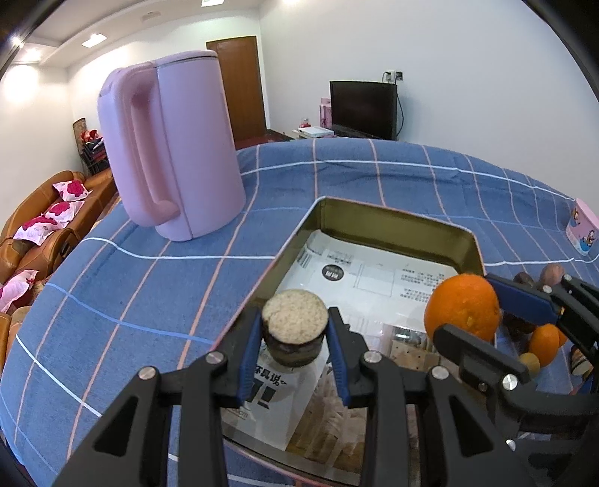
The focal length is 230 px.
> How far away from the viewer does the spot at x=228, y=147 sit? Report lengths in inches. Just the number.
9.7
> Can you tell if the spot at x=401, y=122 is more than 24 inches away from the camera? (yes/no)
yes
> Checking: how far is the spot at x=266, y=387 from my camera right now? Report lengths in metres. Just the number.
0.124
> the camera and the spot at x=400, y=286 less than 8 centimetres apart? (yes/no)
no
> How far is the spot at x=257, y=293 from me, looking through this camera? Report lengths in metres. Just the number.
0.134
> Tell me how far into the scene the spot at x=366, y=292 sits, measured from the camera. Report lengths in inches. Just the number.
7.0
